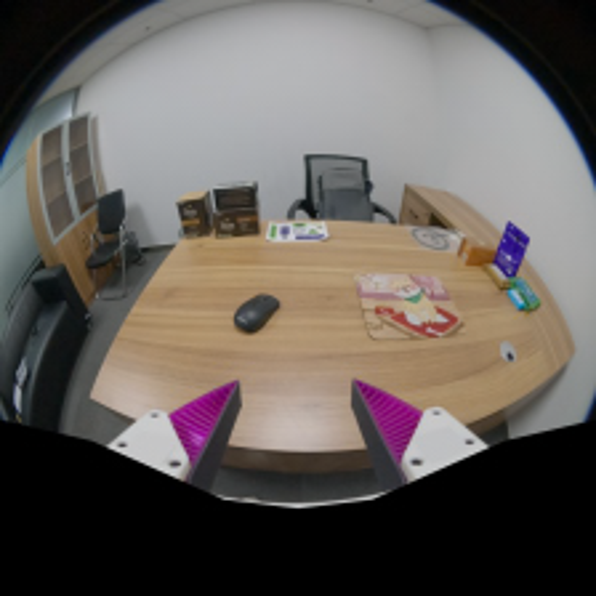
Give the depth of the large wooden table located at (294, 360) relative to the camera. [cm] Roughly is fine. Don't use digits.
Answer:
Forty centimetres.
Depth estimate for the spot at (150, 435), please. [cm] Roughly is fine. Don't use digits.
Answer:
Seven centimetres.
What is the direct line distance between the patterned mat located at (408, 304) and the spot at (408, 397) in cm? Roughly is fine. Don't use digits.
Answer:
Twenty-three centimetres.
